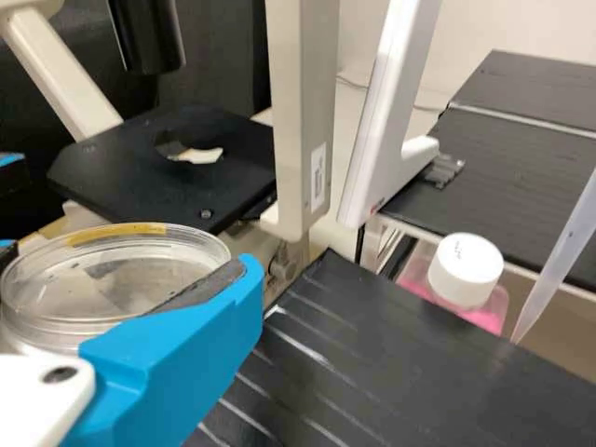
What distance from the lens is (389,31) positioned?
10.28 inches

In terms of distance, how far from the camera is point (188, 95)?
82.5 cm

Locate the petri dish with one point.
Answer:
(115, 270)
